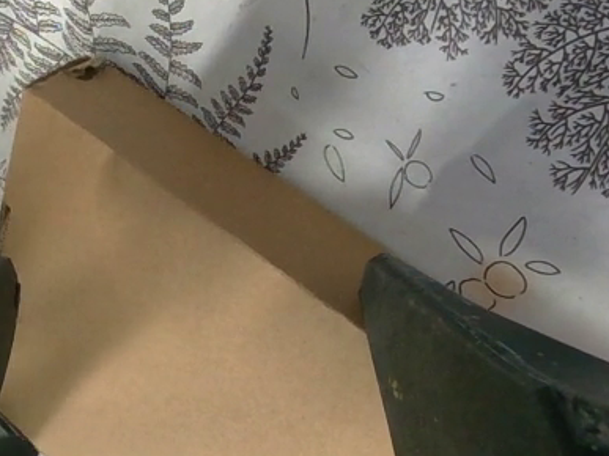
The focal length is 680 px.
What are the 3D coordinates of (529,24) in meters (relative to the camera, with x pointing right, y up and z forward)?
(0.045, 0.041, 0.143)

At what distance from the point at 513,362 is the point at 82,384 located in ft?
0.49

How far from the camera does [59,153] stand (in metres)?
0.17

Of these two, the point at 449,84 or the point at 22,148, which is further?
the point at 22,148

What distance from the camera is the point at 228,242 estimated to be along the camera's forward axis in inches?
6.37

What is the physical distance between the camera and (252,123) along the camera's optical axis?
180mm

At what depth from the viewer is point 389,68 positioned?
15.9 centimetres

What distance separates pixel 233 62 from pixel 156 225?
47 mm

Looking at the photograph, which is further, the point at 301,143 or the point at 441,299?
the point at 301,143

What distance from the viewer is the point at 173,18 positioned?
0.582ft

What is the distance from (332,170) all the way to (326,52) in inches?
1.19

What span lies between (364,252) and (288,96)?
1.71 inches

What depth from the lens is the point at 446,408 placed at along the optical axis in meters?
0.10

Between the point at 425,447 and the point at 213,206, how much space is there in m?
0.08

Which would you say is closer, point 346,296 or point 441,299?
point 441,299

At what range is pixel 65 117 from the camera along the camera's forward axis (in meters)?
0.17

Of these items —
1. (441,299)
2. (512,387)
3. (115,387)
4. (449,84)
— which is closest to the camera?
(512,387)

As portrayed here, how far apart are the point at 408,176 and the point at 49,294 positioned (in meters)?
0.11

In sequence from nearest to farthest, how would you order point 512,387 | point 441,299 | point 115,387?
point 512,387
point 441,299
point 115,387

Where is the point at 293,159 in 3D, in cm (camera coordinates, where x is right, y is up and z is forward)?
(-0.3, 1.8, 18.0)

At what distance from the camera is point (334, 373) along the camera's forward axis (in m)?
0.16

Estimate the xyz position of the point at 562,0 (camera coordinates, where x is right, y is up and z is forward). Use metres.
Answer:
(0.050, 0.045, 0.139)

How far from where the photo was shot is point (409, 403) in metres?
0.12
